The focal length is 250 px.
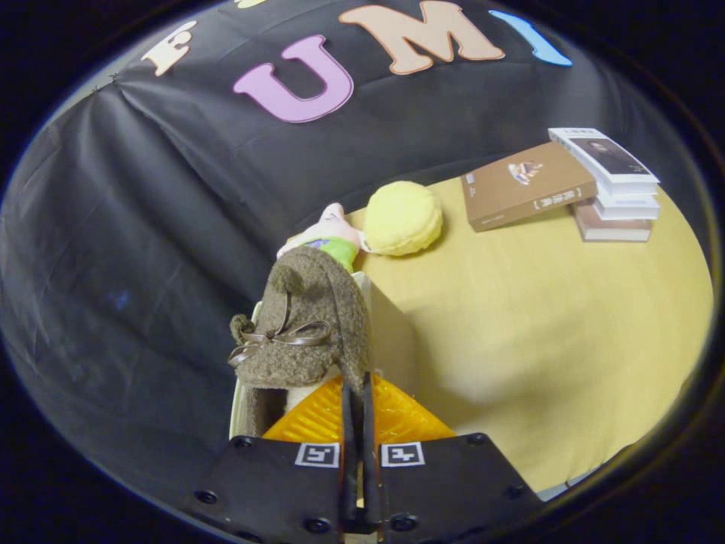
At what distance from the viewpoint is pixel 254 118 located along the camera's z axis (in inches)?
21.41

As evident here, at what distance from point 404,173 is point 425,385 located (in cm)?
64.5

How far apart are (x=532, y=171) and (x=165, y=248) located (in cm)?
97.8

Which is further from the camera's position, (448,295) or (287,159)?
(287,159)

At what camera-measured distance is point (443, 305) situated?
0.397 meters

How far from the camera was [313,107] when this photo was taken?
0.528 metres

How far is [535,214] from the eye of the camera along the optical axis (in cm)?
35.6

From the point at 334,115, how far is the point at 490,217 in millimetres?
510

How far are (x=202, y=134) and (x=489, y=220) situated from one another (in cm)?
86.4

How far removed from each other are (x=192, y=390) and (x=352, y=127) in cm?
103.6

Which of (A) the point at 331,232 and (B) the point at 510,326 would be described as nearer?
(B) the point at 510,326

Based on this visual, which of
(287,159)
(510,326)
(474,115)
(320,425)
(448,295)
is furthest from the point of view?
(287,159)

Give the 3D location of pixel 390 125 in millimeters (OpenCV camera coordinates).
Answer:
(77, -462, 562)

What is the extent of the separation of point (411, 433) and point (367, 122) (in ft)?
2.392

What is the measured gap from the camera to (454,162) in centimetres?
63.1

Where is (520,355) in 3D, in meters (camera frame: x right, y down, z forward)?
(0.231, 0.136, 0.288)

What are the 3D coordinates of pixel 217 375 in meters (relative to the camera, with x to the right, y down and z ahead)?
(-0.500, 0.402, 0.679)

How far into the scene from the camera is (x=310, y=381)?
0.119 meters

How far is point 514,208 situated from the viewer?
1.202 ft

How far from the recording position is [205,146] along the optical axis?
1.927ft

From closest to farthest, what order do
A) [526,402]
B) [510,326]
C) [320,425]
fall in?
[320,425] < [526,402] < [510,326]

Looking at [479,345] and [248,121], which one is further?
[248,121]

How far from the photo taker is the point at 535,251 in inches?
14.11
